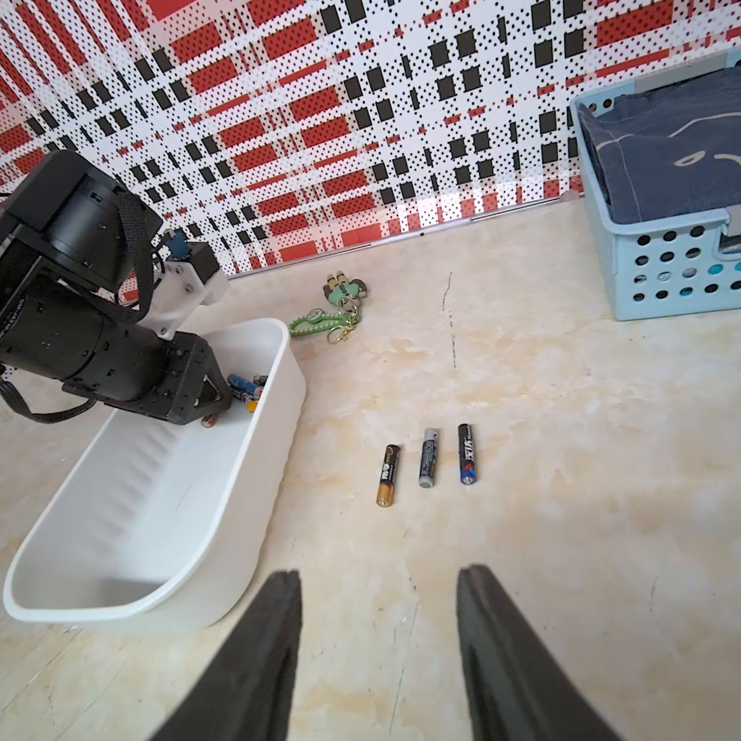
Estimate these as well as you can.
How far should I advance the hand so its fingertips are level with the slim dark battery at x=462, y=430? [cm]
19

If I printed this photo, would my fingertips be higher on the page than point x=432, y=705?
yes

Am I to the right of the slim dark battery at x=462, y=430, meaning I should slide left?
no

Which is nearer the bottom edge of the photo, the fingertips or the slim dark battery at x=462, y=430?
the fingertips

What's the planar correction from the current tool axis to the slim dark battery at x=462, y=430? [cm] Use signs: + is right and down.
[6, 9]

